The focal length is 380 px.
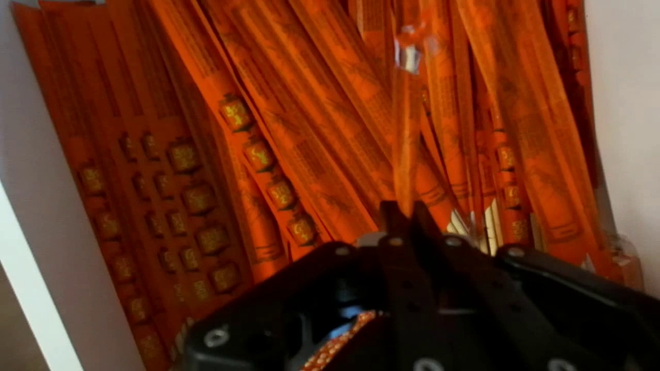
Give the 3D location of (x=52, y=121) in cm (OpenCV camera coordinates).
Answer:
(-15.3, -3.6, 20.7)

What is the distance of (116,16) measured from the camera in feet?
0.699

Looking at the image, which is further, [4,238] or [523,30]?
[523,30]

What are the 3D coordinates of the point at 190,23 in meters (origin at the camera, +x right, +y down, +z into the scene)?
(-0.079, -0.090, 0.209)

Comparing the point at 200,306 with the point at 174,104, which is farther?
the point at 200,306

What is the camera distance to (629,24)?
216 mm

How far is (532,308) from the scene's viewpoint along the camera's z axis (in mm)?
89

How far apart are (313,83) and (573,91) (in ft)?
0.574

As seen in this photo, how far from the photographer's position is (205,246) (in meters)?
0.241

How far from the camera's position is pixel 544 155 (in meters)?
0.237

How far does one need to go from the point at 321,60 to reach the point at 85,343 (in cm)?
19.1

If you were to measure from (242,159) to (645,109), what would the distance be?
239mm

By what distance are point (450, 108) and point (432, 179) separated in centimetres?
4.7

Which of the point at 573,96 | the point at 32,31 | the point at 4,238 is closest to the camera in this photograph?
the point at 4,238

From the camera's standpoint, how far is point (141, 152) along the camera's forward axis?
22.6 centimetres

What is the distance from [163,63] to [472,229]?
0.222 metres

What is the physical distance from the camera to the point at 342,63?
0.222 metres

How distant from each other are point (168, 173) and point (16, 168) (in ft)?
0.245

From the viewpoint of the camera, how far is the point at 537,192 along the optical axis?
24.0cm

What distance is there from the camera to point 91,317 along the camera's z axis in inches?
7.50

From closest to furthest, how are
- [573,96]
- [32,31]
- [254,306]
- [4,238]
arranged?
[254,306] → [4,238] → [32,31] → [573,96]

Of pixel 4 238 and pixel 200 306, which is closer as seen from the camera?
pixel 4 238

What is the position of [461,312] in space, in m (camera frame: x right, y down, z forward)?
(0.034, 0.033, 0.099)
